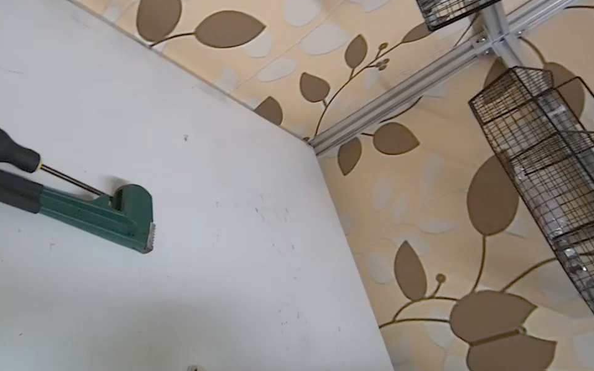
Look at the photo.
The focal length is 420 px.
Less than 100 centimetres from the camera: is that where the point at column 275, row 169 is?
Yes.
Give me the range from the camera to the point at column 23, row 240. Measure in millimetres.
288
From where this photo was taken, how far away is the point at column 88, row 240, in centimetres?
34.0
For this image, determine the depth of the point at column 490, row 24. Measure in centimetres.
84.9
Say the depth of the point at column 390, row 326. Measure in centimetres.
88.4
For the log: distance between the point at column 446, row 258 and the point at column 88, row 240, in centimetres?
69.9
